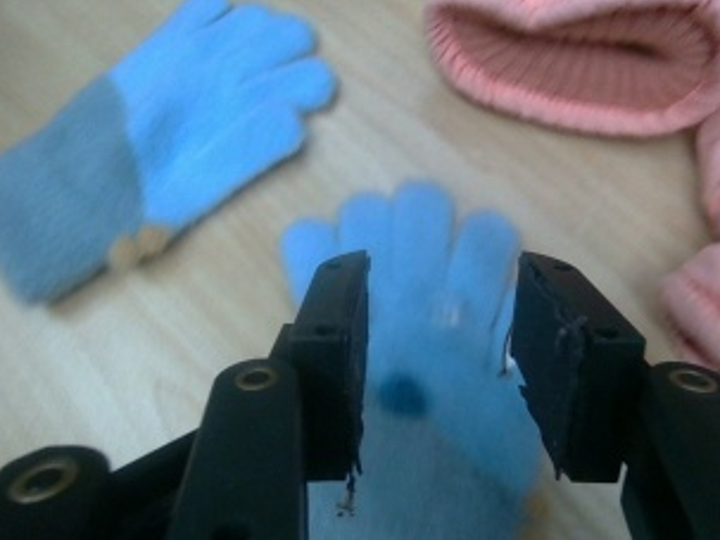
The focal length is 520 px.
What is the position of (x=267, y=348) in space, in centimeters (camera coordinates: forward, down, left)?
(16.3, 2.4, 2.9)

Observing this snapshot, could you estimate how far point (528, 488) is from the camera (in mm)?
142

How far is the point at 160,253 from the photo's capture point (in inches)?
6.98

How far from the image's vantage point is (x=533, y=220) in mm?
173

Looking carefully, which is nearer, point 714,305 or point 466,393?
point 714,305

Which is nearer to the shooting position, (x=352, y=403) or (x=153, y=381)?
(x=352, y=403)

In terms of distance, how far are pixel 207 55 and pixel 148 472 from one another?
16.7 cm

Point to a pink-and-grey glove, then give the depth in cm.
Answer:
[588,46], 16.1 cm

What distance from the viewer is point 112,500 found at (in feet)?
0.196

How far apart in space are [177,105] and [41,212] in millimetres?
56

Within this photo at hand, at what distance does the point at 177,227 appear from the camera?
17.2 centimetres

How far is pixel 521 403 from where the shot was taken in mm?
149

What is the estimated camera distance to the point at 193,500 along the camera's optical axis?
5.2 cm

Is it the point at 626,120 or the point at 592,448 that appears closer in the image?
the point at 592,448

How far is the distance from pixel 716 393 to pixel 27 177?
194mm

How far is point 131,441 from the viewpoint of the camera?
0.156 metres

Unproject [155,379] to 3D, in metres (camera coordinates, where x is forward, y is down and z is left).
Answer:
(0.162, 0.034, 0.062)

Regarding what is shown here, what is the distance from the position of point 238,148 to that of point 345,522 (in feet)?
0.402
